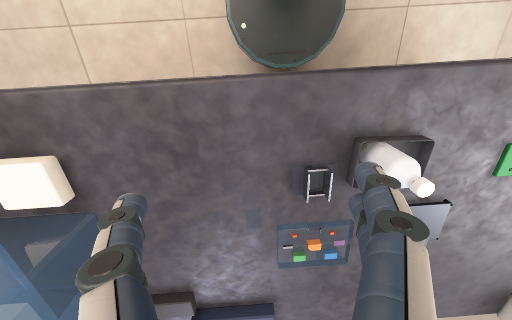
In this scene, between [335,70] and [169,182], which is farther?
[169,182]

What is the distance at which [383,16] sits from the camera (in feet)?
3.752

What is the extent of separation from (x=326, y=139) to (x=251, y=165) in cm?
19.8

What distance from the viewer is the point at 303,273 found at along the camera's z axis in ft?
2.379

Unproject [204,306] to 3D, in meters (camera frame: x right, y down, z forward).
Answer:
(-0.191, 0.543, 0.778)

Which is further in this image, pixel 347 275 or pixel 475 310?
pixel 475 310

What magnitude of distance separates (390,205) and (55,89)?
2.055 ft

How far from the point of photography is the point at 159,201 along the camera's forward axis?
1.886 ft

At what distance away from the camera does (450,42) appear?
1.212m

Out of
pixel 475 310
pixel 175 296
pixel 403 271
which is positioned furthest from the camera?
pixel 475 310

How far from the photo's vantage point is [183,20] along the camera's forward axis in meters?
1.111

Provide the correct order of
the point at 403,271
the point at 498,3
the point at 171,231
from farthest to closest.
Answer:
the point at 498,3 → the point at 171,231 → the point at 403,271

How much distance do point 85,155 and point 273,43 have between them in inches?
33.43

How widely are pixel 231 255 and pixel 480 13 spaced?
1.792m

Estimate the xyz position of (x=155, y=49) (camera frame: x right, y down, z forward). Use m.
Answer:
(-0.556, -0.612, 1.162)

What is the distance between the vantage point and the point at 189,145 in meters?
0.511

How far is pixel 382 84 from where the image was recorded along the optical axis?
1.542ft

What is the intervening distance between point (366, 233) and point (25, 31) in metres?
1.761

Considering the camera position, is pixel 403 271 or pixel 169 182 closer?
pixel 403 271

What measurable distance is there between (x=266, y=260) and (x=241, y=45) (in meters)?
0.902

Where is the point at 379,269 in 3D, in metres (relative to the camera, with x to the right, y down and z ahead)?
(0.032, 0.028, 0.054)

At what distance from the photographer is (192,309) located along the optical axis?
720 mm

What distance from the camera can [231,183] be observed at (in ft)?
1.840
